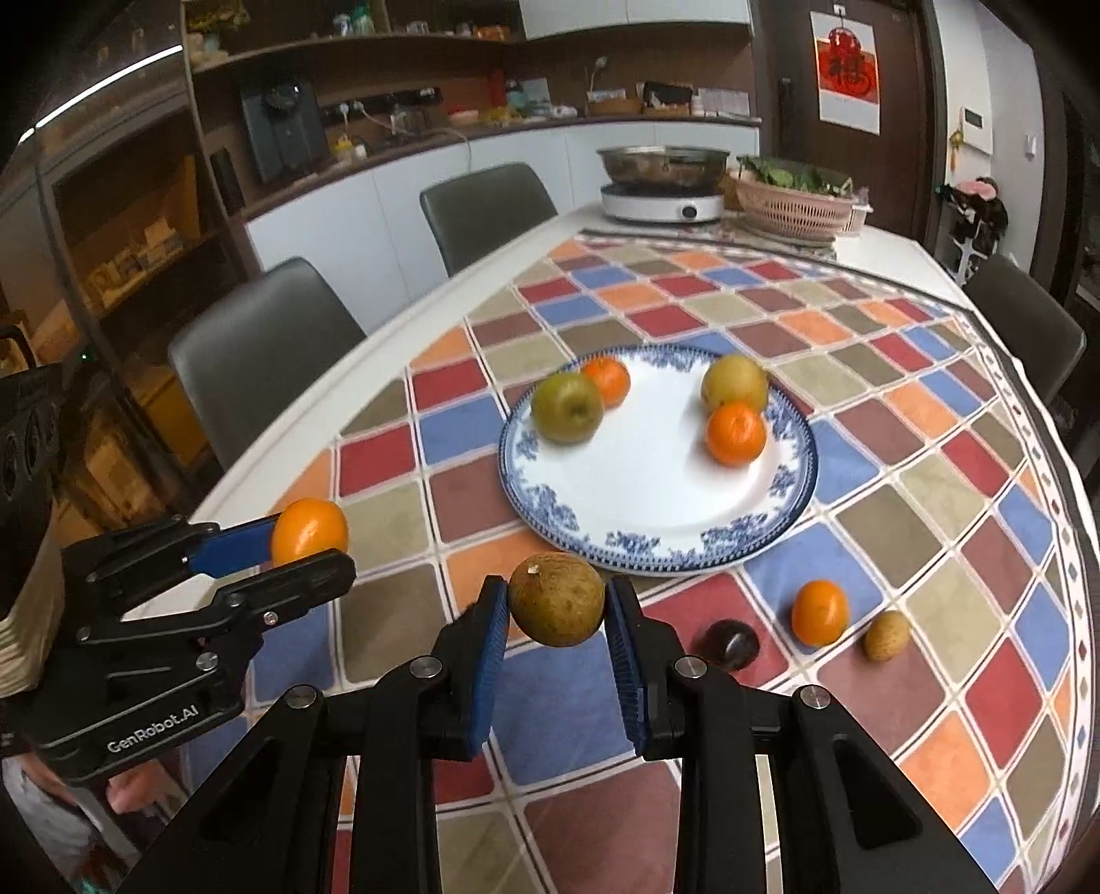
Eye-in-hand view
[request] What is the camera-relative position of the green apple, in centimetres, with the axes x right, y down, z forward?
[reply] [0.7, -4.2, 26.9]
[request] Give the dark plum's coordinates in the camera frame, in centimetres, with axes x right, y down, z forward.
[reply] [7.8, 7.5, 16.5]
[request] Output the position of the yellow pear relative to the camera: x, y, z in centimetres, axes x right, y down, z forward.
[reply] [11.8, -6.0, 25.9]
